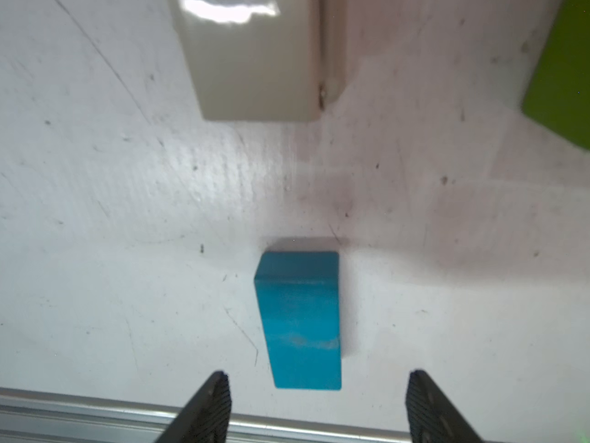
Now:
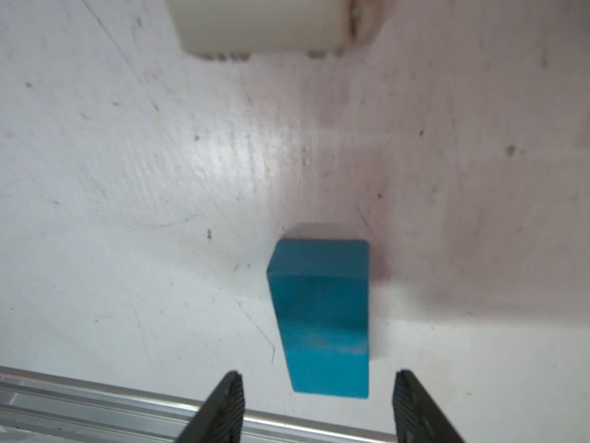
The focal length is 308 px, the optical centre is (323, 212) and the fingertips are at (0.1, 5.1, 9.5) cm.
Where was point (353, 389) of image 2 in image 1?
[329, 383]
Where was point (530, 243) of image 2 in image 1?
[465, 251]
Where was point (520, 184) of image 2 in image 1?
[453, 205]
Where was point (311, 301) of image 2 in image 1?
[292, 304]
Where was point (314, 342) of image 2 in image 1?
[294, 340]
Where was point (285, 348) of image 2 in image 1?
[268, 348]
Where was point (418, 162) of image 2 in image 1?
[375, 188]
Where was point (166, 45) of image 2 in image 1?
[174, 95]
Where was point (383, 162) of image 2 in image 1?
[348, 188]
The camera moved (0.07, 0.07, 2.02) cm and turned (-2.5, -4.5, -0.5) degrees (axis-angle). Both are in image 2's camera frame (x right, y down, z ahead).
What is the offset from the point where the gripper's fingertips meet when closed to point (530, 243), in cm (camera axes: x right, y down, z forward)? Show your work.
Same point in image 1: (465, 251)
Lens distortion: small
Without the rotation = (465, 251) rotated by (2.5, 4.5, 0.5) degrees = (494, 240)
Disparity in x = 494 - 530 = -36 px
Pixels from centre = 494 - 323 = 171 px
Depth = (focal length * move right - pixels from centre * move ahead) / disparity = (308 * 0.07 - 171 * 2.02) / (-36) = (21.56 - 345.42) / (-36) = -323.86 / (-36) = 9.0 cm
Right of the camera = (x - centre x) * depth / focal length = (530 - 323) * 9.0 / 308 = 6.0 cm
Down from the camera = (y - centre y) * depth / focal length = (243 - 212) * 9.0 / 308 = 0.9 cm
From the fingertips = (right, down, depth) - fingertips = (6.0, 0.9, 9.0) - (0.1, 5.1, 9.5) = (5.9, -4.2, -0.5) cm
Between the fingers? no
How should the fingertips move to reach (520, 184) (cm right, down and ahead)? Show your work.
Same point in image 1: (453, 205)
Lens distortion: small
Without the rotation = (453, 205) rotated by (2.5, 4.5, 0.5) degrees = (483, 192)
Disparity in x = 483 - 520 = -37 px
Pixels from centre = 483 - 323 = 160 px
Depth = (focal length * move right - pixels from centre * move ahead) / disparity = (308 * 0.07 - 160 * 2.02) / (-37) = (21.56 - 323.2) / (-37) = -301.64 / (-37) = 8.2 cm
Right of the camera = (x - centre x) * depth / focal length = (520 - 323) * 8.2 / 308 = 5.2 cm
Down from the camera = (y - centre y) * depth / focal length = (184 - 212) * 8.2 / 308 = -0.7 cm
From the fingertips = (right, down, depth) - fingertips = (5.2, -0.7, 8.2) - (0.1, 5.1, 9.5) = (5.1, -5.8, -1.3) cm
Between the fingers? no
